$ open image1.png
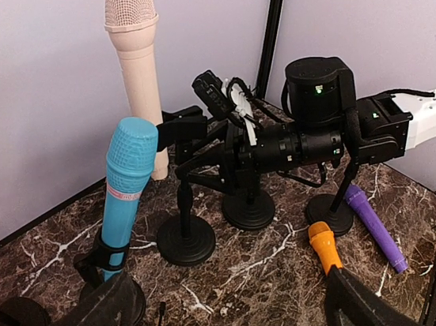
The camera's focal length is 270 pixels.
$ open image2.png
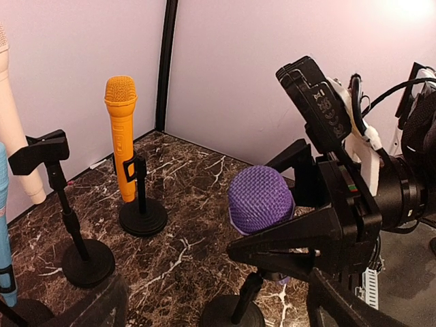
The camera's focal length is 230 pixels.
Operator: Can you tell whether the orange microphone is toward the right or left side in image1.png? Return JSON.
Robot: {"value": "right"}
